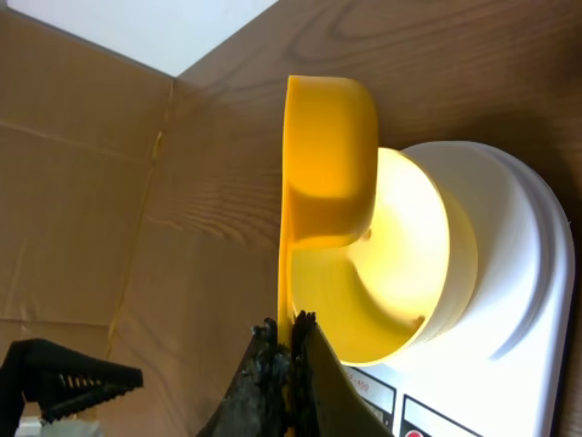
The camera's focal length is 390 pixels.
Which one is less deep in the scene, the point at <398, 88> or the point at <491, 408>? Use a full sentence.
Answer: From the camera's viewpoint, the closer of the point at <398, 88> and the point at <491, 408> is the point at <491, 408>.
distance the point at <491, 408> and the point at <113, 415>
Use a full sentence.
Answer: From the point at <491, 408> to the point at <113, 415> it is 77.9cm.
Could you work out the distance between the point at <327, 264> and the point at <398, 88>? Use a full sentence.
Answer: The Euclidean distance from the point at <327, 264> to the point at <398, 88> measures 16.8cm.
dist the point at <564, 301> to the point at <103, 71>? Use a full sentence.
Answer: distance from the point at <564, 301> to the point at <103, 71> is roughly 91.8cm
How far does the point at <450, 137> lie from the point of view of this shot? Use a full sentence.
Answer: The point at <450, 137> lies at roughly 28.3cm from the camera.
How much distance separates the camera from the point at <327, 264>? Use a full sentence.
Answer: Relative to the camera, the point at <327, 264> sits at a depth of 27.3cm.
